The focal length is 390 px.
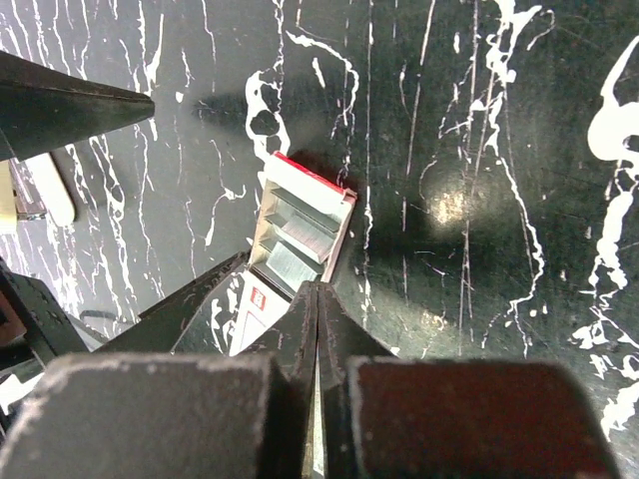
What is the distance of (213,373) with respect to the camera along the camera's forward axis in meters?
0.034

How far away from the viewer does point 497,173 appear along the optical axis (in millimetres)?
118

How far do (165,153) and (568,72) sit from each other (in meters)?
0.196

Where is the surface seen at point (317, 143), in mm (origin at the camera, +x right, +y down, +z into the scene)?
(-3, -40, 155)

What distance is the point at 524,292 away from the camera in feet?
0.399

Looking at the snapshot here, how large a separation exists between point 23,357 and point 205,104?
0.425ft

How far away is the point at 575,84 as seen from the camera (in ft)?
0.329

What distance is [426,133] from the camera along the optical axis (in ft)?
0.419

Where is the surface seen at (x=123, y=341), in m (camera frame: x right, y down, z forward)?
(-0.063, 0.031, 0.122)

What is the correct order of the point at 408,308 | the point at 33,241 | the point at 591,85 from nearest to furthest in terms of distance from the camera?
the point at 591,85, the point at 408,308, the point at 33,241

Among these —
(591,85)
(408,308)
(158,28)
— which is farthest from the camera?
(158,28)

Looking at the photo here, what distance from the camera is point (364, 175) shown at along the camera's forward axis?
5.74 inches

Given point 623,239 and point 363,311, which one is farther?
point 363,311

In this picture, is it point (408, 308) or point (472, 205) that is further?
point (408, 308)

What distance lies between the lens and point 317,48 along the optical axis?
144mm

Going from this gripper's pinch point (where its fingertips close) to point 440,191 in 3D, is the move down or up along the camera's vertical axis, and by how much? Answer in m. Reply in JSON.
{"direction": "up", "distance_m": 0.037}

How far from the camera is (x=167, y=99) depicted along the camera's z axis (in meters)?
0.207

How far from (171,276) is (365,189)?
0.162 meters

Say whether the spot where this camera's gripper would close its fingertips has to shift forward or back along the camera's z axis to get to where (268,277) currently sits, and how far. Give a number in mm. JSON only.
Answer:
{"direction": "forward", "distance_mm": 31}

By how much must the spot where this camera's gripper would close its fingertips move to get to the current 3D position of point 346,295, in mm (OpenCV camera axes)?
(12, 3, 17)

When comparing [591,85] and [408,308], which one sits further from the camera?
[408,308]

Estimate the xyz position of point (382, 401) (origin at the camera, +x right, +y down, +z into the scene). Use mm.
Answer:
(5, 13, 32)

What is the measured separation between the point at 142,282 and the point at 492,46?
0.856 feet

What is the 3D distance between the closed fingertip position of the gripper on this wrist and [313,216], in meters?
0.032

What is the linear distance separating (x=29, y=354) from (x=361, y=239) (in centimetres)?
12.5

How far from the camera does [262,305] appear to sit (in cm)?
18.5

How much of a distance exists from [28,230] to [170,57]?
13.06 inches
